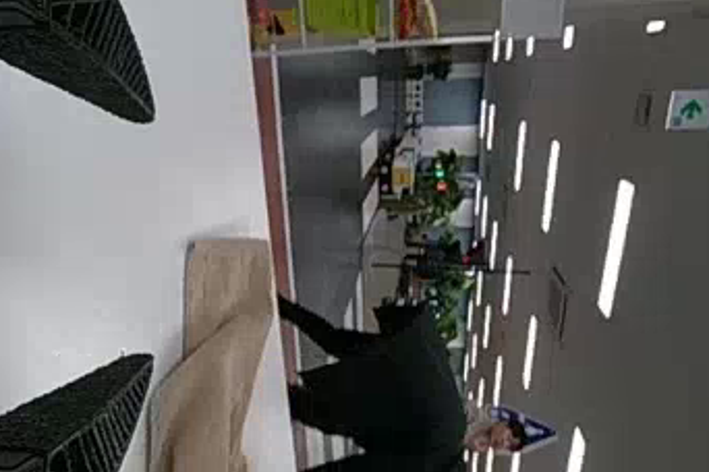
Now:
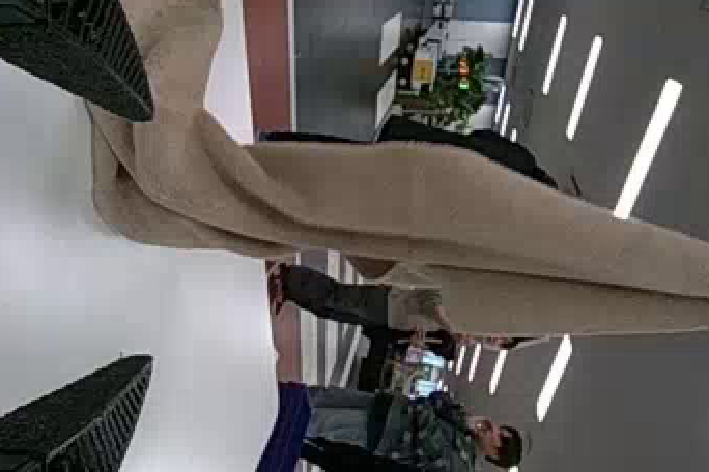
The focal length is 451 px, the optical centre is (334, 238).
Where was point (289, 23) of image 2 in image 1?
[280, 161]
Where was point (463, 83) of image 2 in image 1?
[440, 184]
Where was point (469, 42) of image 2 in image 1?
[442, 146]
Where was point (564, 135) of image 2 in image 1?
[540, 228]
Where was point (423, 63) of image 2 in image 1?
[402, 170]
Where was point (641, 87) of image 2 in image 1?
[600, 187]
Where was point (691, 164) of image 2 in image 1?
[656, 257]
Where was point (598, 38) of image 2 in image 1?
[555, 142]
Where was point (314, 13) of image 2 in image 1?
[301, 147]
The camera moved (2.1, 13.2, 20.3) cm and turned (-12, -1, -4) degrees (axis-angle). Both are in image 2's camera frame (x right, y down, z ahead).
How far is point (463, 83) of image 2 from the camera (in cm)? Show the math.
Same point in image 1: (440, 184)
Lens distortion: small
Without the rotation = (440, 184) rotated by (12, 1, 4) degrees = (461, 92)
Parallax in y = 92 − 83 = 9 px, too small to triangulate
Estimated depth ≈ 855.0 cm
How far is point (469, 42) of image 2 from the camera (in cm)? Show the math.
Same point in image 1: (442, 146)
Lens distortion: small
Without the rotation = (442, 146) rotated by (12, 1, 4) degrees = (468, 50)
Parallax in y = 50 − 42 = 8 px, too small to triangulate
Estimated depth ≈ 954.9 cm
